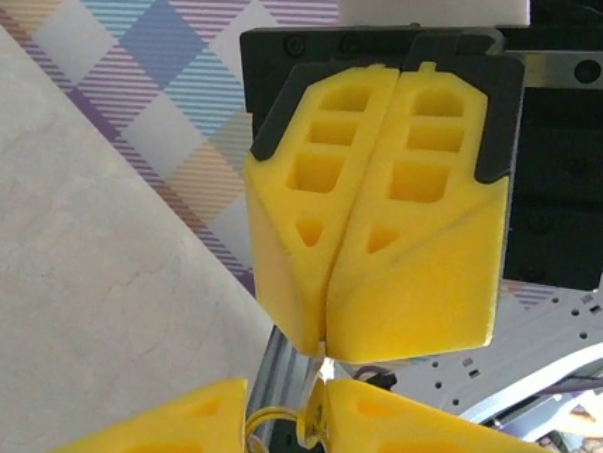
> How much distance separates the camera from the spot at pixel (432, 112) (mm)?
Roughly 113 mm
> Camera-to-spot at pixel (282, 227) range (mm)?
Roughly 94 mm
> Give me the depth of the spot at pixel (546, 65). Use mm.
Roughly 137 mm
